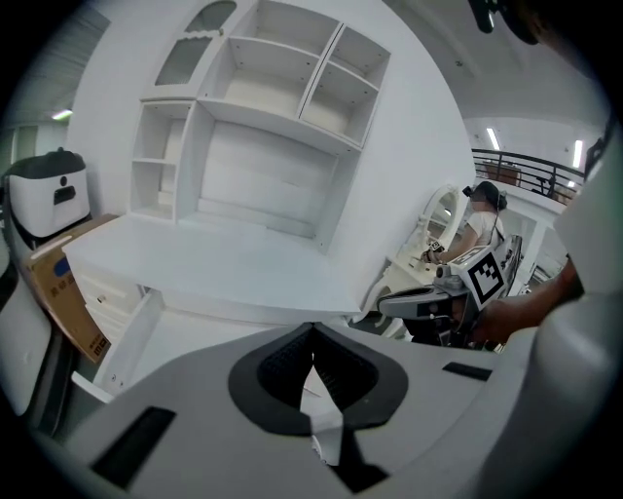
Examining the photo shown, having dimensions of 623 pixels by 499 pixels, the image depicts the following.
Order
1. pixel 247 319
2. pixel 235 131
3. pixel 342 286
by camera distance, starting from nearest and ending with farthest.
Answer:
pixel 247 319 → pixel 342 286 → pixel 235 131

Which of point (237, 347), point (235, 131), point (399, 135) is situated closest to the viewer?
point (237, 347)

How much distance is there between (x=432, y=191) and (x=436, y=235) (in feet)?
1.818

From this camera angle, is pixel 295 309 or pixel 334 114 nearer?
pixel 295 309

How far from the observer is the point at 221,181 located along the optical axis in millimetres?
674

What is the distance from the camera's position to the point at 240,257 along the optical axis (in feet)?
1.520

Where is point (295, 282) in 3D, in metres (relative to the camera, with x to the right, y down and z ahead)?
(-0.047, 0.097, 0.447)

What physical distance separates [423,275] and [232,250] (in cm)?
130.4

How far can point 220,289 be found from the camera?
0.311m

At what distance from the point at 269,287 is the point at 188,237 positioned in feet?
1.213

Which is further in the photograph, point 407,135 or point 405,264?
point 405,264

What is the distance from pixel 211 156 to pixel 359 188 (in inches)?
34.41

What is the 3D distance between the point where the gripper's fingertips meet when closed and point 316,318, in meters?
0.374

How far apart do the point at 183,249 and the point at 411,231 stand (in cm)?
151.0

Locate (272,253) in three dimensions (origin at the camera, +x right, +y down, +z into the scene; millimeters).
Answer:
(-150, 12, 560)

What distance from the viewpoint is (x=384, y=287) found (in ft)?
3.903

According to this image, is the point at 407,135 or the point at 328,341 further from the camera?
the point at 407,135

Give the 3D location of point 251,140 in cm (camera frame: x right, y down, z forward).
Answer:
(-30.3, -56.5, 62.2)

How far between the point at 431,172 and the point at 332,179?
0.940 m

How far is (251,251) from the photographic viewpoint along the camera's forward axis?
1.715 ft

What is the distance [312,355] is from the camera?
96 mm

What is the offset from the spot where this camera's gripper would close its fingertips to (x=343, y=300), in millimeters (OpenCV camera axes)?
(92, 101, 325)

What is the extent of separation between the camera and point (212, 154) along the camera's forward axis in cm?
60.1

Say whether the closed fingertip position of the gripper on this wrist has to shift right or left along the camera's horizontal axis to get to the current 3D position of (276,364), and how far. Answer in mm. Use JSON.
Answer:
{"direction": "left", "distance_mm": 25}

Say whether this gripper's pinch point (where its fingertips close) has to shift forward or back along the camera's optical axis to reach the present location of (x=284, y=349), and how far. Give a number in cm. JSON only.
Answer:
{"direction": "back", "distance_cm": 4.2}

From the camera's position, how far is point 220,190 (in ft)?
2.268

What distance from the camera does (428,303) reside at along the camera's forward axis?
6.58 inches
